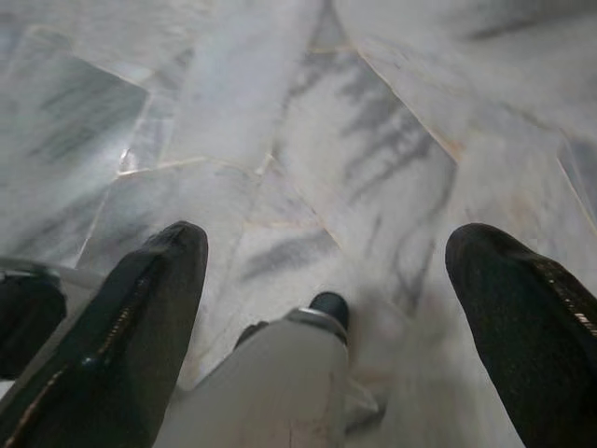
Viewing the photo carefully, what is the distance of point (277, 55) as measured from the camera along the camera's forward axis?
2.253 feet

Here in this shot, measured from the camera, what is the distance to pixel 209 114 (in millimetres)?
690

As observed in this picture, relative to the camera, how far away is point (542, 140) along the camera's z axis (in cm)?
60.8

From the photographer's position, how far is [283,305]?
2.051 ft

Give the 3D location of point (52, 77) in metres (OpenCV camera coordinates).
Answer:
(-0.515, -0.299, 0.788)

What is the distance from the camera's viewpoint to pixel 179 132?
69.3 cm

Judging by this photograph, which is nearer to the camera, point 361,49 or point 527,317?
point 527,317

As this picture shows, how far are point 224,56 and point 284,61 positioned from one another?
0.383ft

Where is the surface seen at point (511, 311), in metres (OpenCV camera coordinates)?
(0.042, 0.018, 0.074)

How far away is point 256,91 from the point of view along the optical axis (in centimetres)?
68.3

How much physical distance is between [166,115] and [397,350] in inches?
22.77

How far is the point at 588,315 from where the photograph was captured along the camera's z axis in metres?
0.06

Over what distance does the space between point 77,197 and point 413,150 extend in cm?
62.0

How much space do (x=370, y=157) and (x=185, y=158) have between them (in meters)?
0.33

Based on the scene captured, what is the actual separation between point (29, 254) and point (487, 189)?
2.722ft

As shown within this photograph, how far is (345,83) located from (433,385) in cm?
51.7

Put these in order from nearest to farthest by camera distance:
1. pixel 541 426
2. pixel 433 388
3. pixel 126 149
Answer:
pixel 541 426 → pixel 433 388 → pixel 126 149

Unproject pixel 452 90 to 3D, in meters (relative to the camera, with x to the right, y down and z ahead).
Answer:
(0.263, -0.220, 0.637)

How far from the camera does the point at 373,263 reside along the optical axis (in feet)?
2.02

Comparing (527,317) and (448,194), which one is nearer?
(527,317)

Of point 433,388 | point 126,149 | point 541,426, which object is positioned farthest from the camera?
point 126,149

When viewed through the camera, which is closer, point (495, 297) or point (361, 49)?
point (495, 297)

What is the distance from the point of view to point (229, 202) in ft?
2.17
